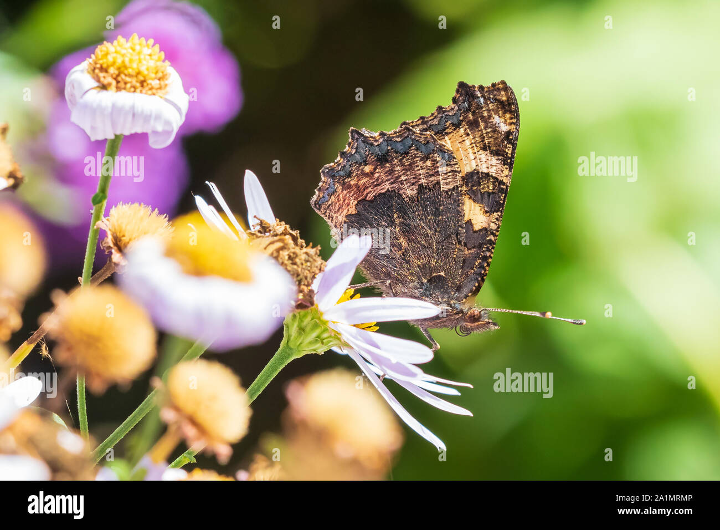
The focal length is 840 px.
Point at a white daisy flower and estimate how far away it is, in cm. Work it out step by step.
Position in the image: (376, 343)
Opposite edges: (330, 256), (444, 448)
Size in pixels = sqrt((444 - 330)^2 + (448 - 256)^2) = 223 px
Actual size: about 2.2 cm
Depth = focal length * actual size / size in pixels = 840 * 2.2 / 223 = 8.3 cm
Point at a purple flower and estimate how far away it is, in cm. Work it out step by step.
Position in the image: (83, 177)
Opposite edges: (39, 220), (181, 146)
Size in pixels = sqrt((181 - 39)^2 + (220 - 146)^2) = 160 px
Actual size: about 2.1 cm
Depth = focal length * actual size / size in pixels = 840 * 2.1 / 160 = 11.0 cm
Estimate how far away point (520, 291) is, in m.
0.153
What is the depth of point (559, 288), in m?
0.153
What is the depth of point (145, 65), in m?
0.073
